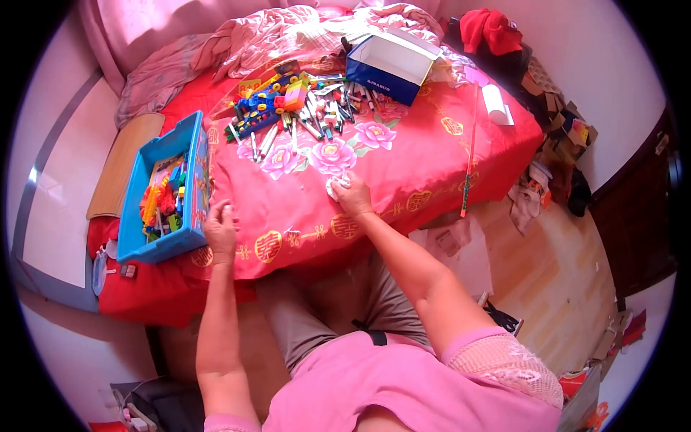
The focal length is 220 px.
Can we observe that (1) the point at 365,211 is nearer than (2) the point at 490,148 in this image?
Yes

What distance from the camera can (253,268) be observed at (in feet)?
1.50

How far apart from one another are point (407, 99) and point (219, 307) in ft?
2.30

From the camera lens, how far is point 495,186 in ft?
2.25

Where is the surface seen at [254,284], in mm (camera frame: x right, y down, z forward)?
(-236, 180, 525)

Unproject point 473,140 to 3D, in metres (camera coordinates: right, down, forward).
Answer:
(0.375, -0.218, 0.543)

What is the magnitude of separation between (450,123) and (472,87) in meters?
0.30

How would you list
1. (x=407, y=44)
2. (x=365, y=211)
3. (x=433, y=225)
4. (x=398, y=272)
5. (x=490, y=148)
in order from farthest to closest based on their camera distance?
1. (x=433, y=225)
2. (x=407, y=44)
3. (x=490, y=148)
4. (x=365, y=211)
5. (x=398, y=272)

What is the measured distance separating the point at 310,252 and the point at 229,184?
0.966 ft

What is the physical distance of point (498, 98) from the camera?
1.842ft

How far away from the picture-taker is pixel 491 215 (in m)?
0.95

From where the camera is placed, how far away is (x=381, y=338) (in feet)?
1.30

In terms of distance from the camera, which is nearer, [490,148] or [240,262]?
[240,262]

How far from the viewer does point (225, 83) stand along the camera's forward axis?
786 millimetres

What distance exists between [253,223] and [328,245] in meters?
0.19

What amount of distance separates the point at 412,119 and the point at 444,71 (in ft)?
1.12

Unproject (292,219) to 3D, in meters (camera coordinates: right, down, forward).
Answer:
(-0.118, 0.007, 0.486)

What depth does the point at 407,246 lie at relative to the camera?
1.145 ft

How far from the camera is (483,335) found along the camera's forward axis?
0.18 m

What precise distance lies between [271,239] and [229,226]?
12.3 cm

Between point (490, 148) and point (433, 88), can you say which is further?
point (433, 88)

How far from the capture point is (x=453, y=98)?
0.61 m

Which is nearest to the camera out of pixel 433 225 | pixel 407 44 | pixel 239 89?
pixel 407 44
